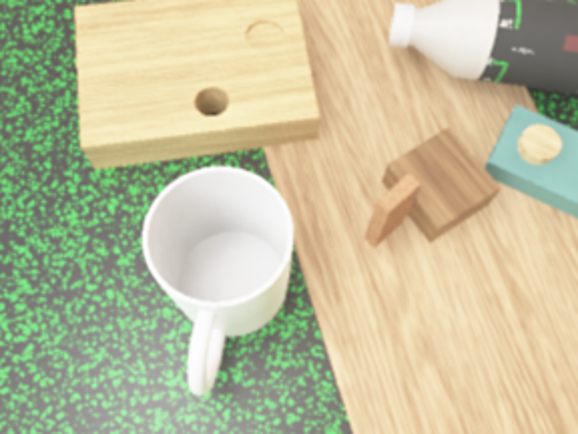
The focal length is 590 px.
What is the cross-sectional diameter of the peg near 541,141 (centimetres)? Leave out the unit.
2.8
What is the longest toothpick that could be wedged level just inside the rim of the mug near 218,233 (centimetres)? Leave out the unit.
7.8
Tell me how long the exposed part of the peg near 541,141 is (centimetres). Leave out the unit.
0.9
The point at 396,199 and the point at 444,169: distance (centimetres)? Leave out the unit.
6.8
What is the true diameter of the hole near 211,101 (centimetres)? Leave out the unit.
2.5
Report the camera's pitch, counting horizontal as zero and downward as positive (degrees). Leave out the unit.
67
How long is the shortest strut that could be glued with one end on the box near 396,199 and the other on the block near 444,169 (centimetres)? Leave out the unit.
0.6
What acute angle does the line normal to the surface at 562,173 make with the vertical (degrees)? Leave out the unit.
0
